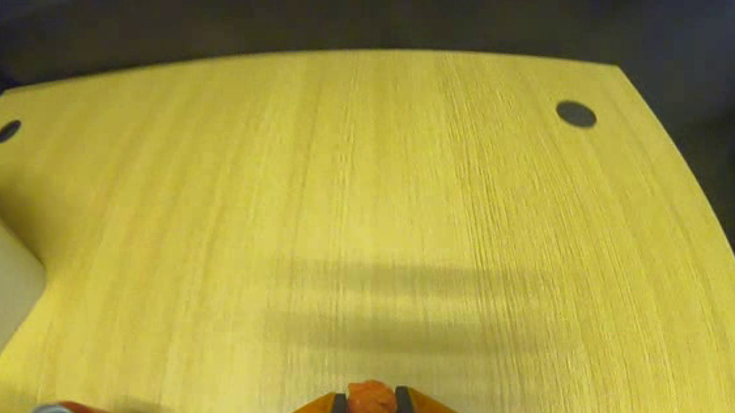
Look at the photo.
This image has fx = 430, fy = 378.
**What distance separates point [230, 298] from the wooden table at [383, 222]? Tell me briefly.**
About 0.143 meters, straight-line.

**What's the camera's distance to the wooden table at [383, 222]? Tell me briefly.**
Roughly 0.350 meters.

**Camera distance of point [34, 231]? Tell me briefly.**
0.341 meters from the camera.

